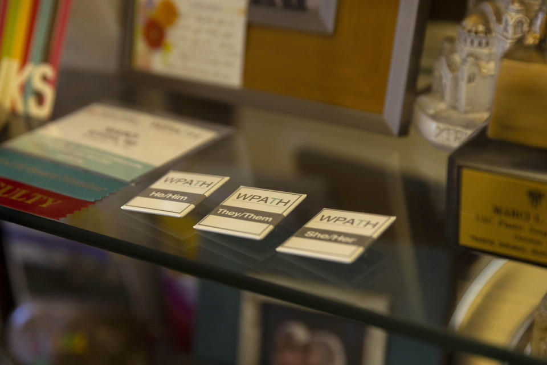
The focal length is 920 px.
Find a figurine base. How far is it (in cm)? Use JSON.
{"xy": [444, 122], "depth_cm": 63.1}
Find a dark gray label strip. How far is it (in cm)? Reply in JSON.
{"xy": [333, 236], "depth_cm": 53.7}
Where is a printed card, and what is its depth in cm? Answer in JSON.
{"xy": [337, 235], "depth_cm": 53.8}
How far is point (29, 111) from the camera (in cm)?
71.5
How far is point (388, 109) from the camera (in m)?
0.648
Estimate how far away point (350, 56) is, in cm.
65.9
